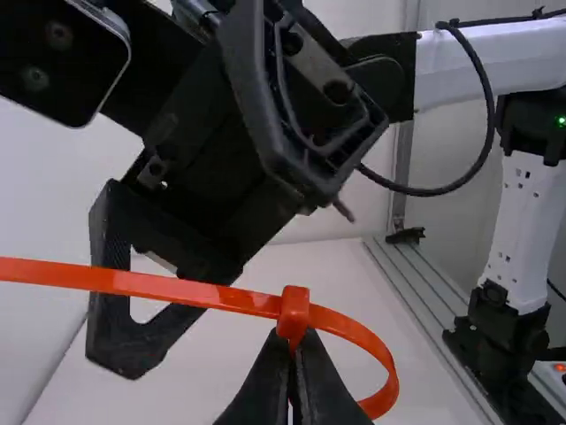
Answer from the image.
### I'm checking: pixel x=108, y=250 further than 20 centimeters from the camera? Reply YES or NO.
NO

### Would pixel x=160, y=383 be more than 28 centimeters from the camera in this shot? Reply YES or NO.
YES

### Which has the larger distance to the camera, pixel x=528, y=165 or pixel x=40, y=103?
pixel x=528, y=165

